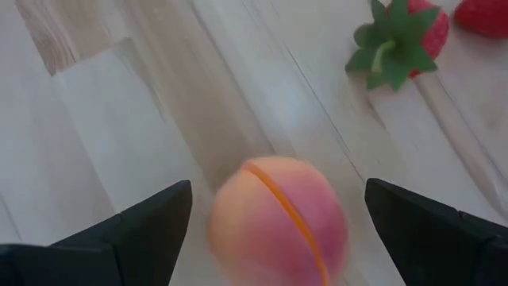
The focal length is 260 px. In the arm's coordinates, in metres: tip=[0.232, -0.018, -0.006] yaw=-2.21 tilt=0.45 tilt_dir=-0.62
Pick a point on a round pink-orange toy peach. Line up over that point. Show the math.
Round pink-orange toy peach: pixel (278, 222)
Where the gripper would land: (279, 188)
Error right in the image ≈ -0.002 m
Error up in the image ≈ -0.010 m
Image right, in the arm's axes = (cos(yaw), sin(yaw)) = (cos(-2.21), sin(-2.21)) = (-0.597, -0.803)
Image up, in the arm's axes = (-sin(yaw), cos(yaw)) = (0.803, -0.597)
Move = error right · image right + error up · image up = -0.002 · (-0.597, -0.803) + (-0.010) · (0.803, -0.597) = (-0.007, 0.008) m
Target = tip + move = (0.232, -0.018) + (-0.007, 0.008) = (0.225, -0.010) m
Distance to move = √((-0.007)² + 0.008²) = 0.011 m
Already lined up (within 0.02 m)? 0.011 < 0.02, so yes
